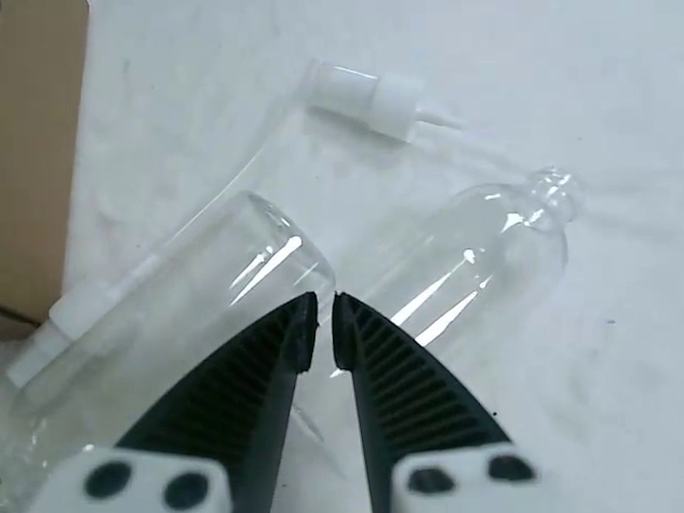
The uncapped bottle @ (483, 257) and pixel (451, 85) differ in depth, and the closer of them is the uncapped bottle @ (483, 257).
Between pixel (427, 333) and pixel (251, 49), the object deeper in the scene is pixel (251, 49).
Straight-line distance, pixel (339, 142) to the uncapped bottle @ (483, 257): 3.3 inches.
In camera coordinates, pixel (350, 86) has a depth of 8.9 inches.
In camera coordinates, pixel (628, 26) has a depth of 9.8 inches.
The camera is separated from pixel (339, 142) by 8.9 inches.
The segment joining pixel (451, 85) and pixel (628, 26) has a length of 4.0 inches.
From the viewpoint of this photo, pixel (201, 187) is 8.7 inches away.
